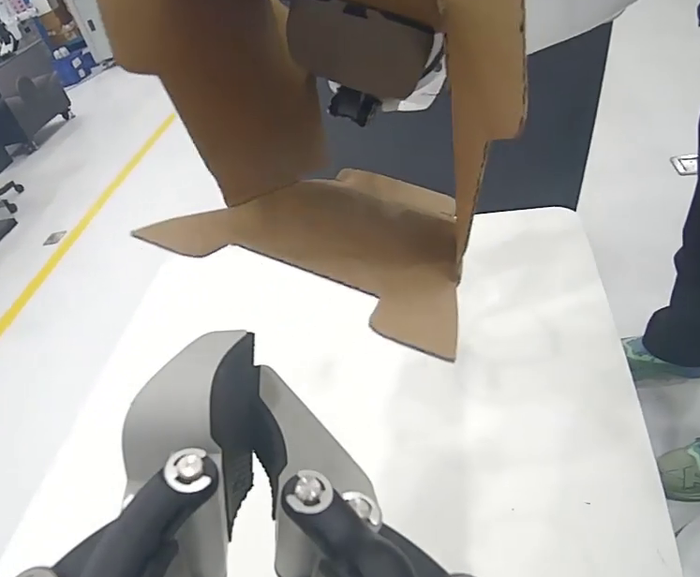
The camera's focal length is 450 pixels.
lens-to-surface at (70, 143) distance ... 140.3 inches
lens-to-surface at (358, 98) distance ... 9.3 inches
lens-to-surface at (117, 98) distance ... 165.1 inches
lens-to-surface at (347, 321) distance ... 21.7 inches
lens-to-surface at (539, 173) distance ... 47.7 inches
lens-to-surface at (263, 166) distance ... 7.5 inches
